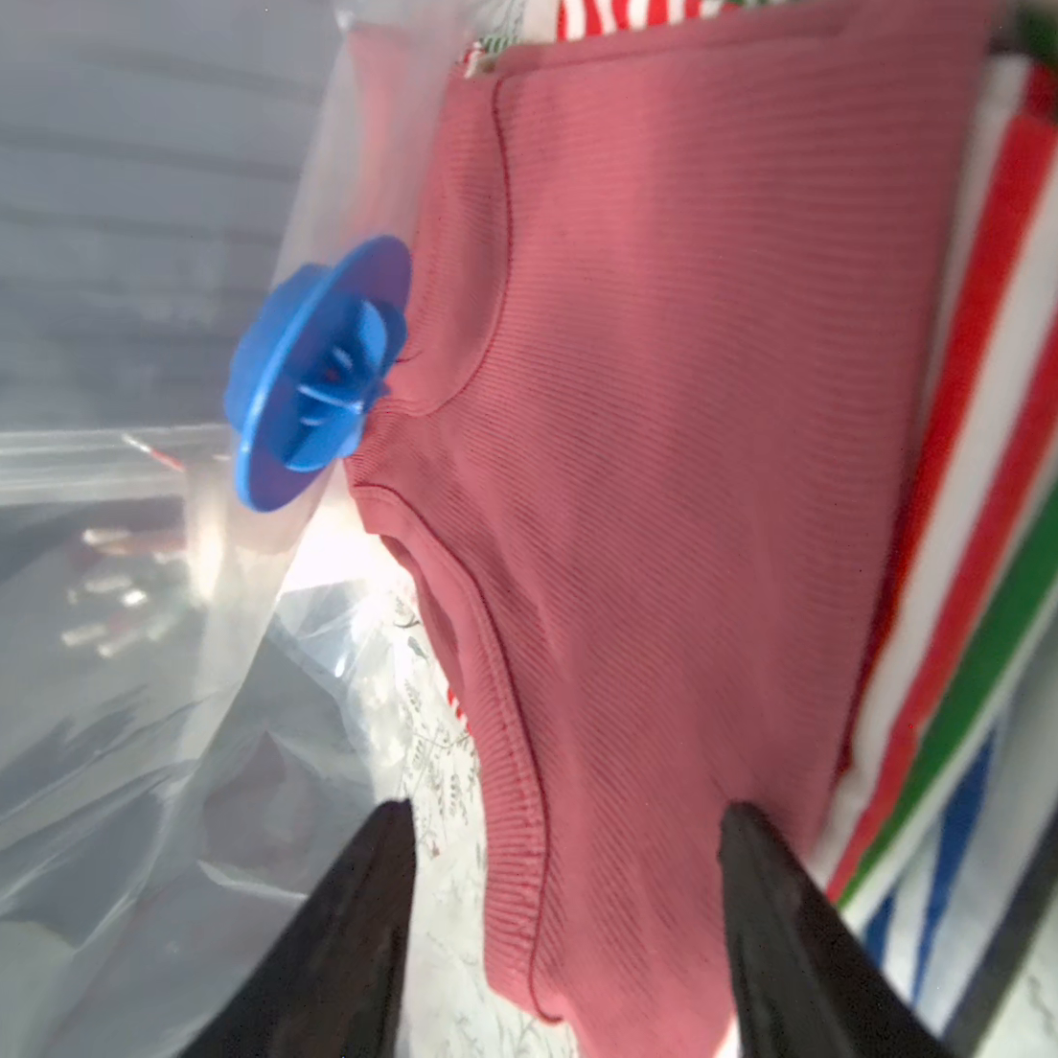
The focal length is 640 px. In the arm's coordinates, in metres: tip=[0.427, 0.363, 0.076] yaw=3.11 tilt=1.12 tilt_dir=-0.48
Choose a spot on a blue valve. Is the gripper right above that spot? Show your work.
Blue valve: pixel (322, 345)
Where the gripper would land: (715, 794)
Gap right in the picture ≈ -0.030 m
Gap up in the picture ≈ 0.069 m
Picture right, in the arm's axes = (cos(yaw), sin(yaw)) = (cos(3.11), sin(3.11)) = (-1.000, 0.032)
Picture up, in the arm's axes = (-sin(yaw), cos(yaw)) = (-0.032, -1.000)
Move = gap right · picture right + gap up · picture up = -0.030 · (-1.000, 0.032) + 0.069 · (-0.032, -1.000) = (0.028, -0.070) m
Goal = tip + move = (0.427, 0.363) + (0.028, -0.070) = (0.455, 0.293) m
Distance to move = √(0.028² + (-0.070)²) = 0.075 m
Lined up (within 0.02 m)? 0.075 ≥ 0.02, so no
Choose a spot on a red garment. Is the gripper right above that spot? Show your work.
Red garment: pixel (629, 469)
Where the gripper would land: (715, 794)
Gap right in the picture ≈ -0.024 m
Gap up in the picture ≈ 0.050 m
Picture right, in the arm's axes = (cos(yaw), sin(yaw)) = (cos(3.11), sin(3.11)) = (-1.000, 0.032)
Picture up, in the arm's axes = (-sin(yaw), cos(yaw)) = (-0.032, -1.000)
Move = gap right · picture right + gap up · picture up = -0.024 · (-1.000, 0.032) + 0.050 · (-0.032, -1.000) = (0.022, -0.051) m
Goal = tip + move = (0.427, 0.363) + (0.022, -0.051) = (0.449, 0.312) m
Distance to move = √(0.022² + (-0.051)²) = 0.056 m
Lined up (within 0.02 m)? 0.056 ≥ 0.02, so no
